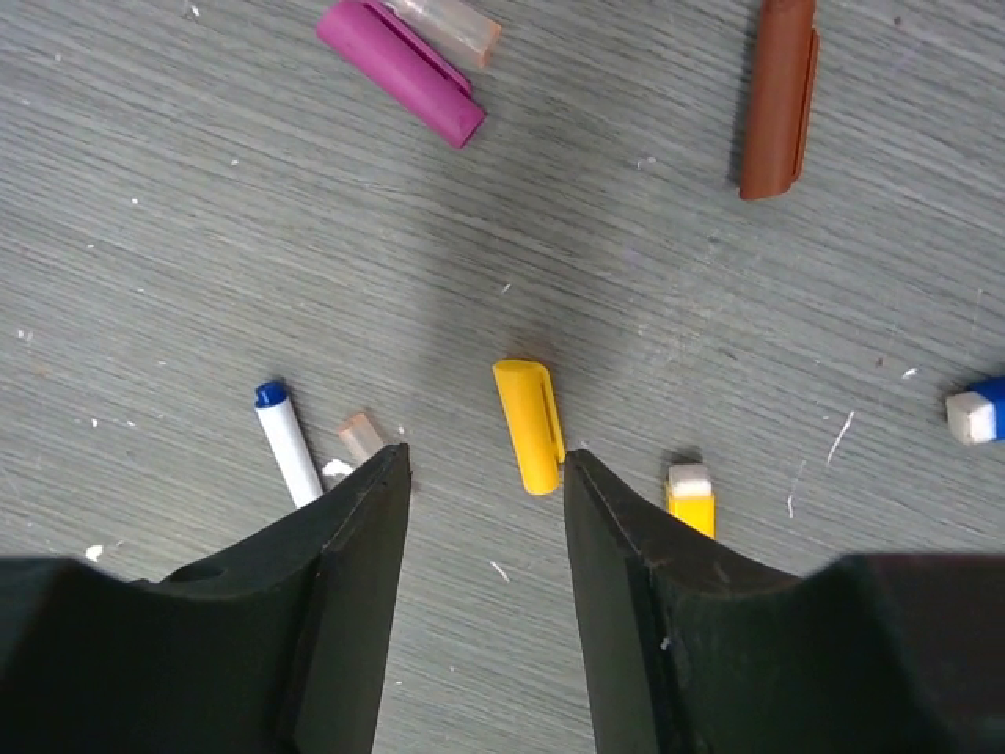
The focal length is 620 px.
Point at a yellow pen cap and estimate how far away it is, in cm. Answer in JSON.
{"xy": [522, 380], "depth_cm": 17.1}
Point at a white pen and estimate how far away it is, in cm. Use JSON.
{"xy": [274, 407], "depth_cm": 18.3}
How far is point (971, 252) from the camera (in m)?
0.154
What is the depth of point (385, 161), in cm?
16.0
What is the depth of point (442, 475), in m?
0.197
